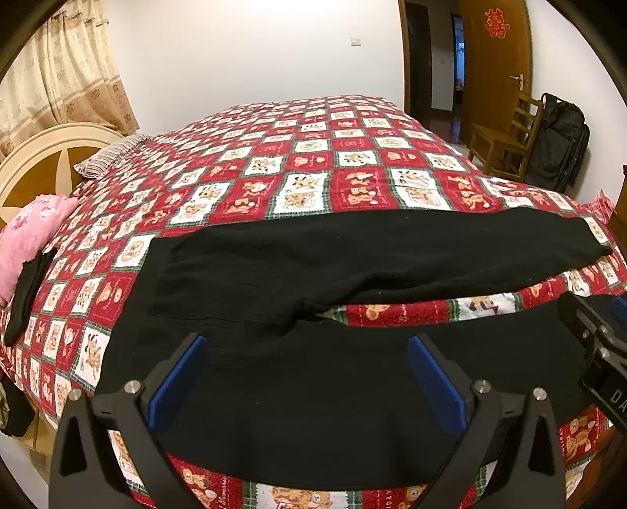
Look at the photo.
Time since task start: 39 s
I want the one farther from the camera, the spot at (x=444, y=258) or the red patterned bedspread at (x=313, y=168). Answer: The red patterned bedspread at (x=313, y=168).
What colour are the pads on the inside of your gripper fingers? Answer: The pads on my gripper fingers are blue.
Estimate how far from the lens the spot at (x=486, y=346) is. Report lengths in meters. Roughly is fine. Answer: About 0.16m.
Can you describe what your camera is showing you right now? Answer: I see a pair of black trousers spread out on a bed with a checked, teddy-bear-patterned cover, with pillows on the left, a wooden chair and a black bag by an open door behind, and my gripper fingers in the foreground.
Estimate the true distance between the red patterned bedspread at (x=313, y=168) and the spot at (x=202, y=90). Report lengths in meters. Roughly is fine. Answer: About 1.94m.
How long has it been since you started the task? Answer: 39 seconds
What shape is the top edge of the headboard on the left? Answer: The top edge of the headboard is a rounded arch.
